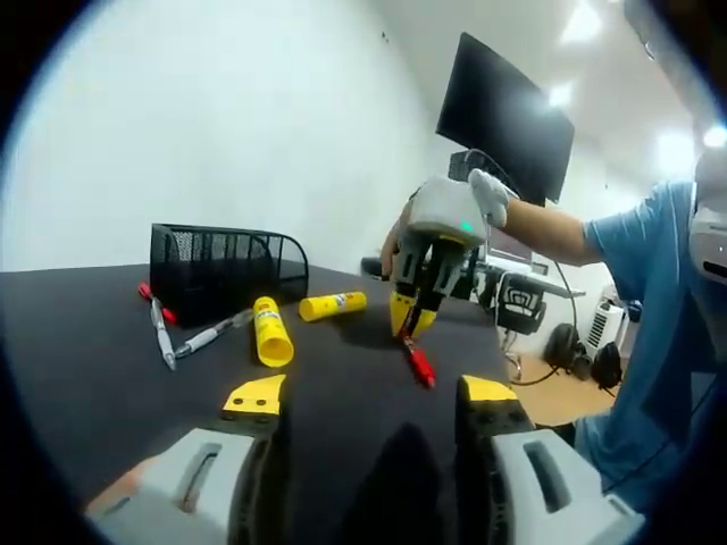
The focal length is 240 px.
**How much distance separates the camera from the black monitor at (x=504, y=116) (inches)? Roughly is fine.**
20 in

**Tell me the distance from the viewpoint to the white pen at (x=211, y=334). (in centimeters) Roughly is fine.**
19 cm

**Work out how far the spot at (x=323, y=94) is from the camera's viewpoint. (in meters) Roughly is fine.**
0.81 m

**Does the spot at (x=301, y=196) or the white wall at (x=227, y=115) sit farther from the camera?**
the spot at (x=301, y=196)

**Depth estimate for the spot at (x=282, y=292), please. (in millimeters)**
340 mm

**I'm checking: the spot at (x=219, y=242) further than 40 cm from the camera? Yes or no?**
no

